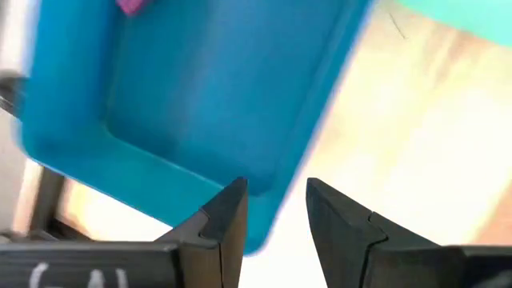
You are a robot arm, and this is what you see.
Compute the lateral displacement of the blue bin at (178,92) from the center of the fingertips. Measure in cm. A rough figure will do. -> left by 8 cm
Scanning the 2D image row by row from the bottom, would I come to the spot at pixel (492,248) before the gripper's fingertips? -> yes
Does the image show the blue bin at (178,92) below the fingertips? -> no
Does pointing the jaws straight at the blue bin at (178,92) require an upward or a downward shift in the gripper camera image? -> up
